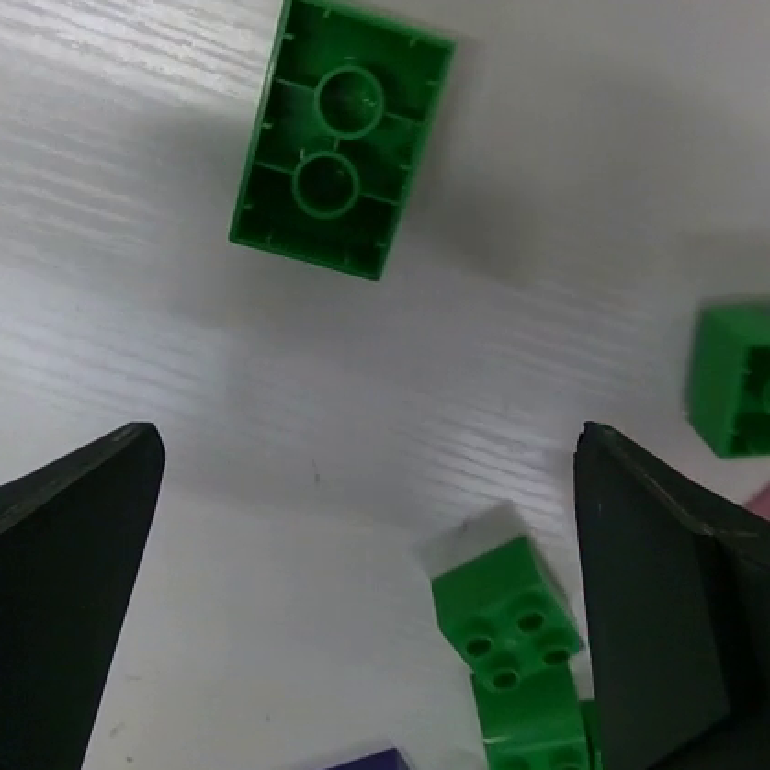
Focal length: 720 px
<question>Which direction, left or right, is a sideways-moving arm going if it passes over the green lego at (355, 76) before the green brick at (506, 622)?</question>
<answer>right</answer>
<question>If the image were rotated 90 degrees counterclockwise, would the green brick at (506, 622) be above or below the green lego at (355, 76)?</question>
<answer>above</answer>
